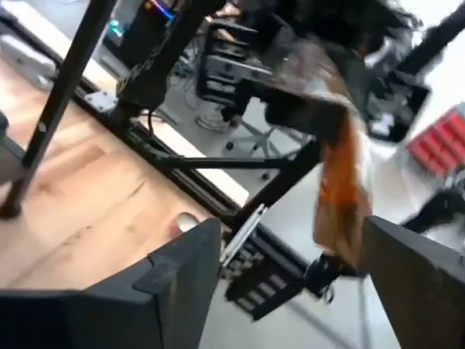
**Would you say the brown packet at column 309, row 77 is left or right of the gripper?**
Right

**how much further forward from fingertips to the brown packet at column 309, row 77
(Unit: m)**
0.120 m

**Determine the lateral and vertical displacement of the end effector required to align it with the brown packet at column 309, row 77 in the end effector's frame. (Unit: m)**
Right by 0.023 m and up by 0.047 m

